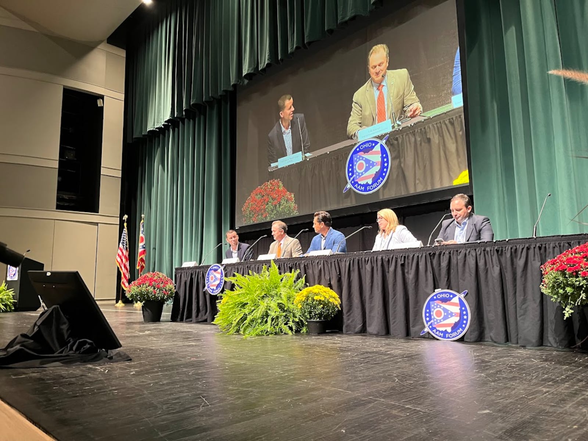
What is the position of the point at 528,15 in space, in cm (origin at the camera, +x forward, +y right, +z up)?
(413, 214, 188)

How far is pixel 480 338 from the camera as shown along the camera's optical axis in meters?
2.86

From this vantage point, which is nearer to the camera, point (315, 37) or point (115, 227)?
point (315, 37)

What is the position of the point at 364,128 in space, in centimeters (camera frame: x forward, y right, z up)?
(529, 82, 107)

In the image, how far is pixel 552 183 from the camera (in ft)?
12.9

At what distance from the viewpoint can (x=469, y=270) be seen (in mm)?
2914

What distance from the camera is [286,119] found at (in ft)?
21.0

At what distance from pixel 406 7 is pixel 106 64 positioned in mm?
7600

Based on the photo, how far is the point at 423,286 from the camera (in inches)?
123

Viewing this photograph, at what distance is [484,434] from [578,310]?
1.79 meters

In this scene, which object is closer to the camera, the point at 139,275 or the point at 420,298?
the point at 420,298

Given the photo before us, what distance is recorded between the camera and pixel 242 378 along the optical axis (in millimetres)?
1812

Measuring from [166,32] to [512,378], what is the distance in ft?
29.7

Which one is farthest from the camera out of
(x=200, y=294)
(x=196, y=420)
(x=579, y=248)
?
(x=200, y=294)

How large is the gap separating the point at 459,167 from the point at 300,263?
72.8 inches

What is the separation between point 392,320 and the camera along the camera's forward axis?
3.29 meters

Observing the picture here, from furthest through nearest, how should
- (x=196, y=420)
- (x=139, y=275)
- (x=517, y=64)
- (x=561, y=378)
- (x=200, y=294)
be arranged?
(x=139, y=275) → (x=200, y=294) → (x=517, y=64) → (x=561, y=378) → (x=196, y=420)

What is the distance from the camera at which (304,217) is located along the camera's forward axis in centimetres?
592

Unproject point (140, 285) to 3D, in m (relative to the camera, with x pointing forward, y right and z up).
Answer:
(5.04, -1.71, -0.73)

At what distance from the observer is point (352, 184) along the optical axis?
5.36 m

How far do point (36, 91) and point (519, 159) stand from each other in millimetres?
9040

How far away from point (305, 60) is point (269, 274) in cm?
357
